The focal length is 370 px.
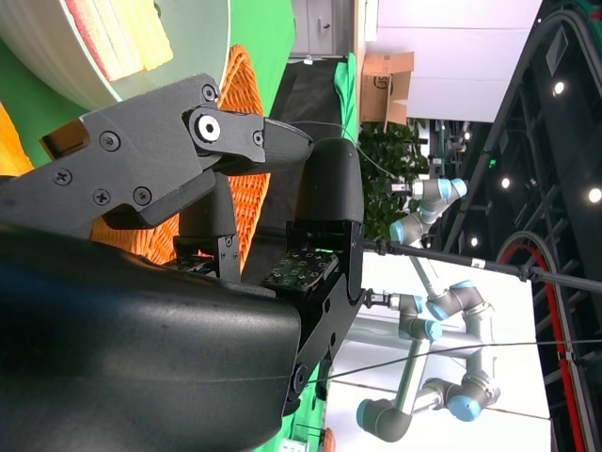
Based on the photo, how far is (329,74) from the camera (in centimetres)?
133.5

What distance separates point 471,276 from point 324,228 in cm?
237.5

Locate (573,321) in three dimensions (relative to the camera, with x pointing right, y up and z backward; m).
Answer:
(3.193, -1.150, -4.309)

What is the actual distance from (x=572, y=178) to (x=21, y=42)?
507.2 cm

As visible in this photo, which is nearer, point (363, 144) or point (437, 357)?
point (437, 357)

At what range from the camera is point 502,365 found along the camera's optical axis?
1.89m

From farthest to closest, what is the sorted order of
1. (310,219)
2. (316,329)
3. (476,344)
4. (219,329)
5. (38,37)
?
(476,344)
(38,37)
(310,219)
(316,329)
(219,329)

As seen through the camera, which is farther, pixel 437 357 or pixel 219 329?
pixel 437 357

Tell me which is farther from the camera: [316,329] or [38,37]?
[38,37]

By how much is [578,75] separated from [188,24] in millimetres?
5144

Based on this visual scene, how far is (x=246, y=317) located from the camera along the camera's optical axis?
0.08 m

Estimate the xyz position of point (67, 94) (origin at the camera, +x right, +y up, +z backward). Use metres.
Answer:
(-0.145, 0.079, -0.220)

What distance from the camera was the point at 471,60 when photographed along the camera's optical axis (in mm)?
2539

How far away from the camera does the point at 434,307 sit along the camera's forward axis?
1.75 meters

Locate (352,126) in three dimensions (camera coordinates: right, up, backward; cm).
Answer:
(17.7, 37.3, -138.5)

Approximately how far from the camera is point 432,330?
55.08 inches

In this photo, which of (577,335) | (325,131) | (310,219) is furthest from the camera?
(577,335)

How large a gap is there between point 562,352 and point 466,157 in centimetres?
338.1

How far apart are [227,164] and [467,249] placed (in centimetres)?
660.2

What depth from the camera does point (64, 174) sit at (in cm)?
8.0

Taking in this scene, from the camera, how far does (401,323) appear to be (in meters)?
1.53

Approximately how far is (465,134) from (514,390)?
5186 millimetres

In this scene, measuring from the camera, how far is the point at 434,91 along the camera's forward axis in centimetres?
281.3
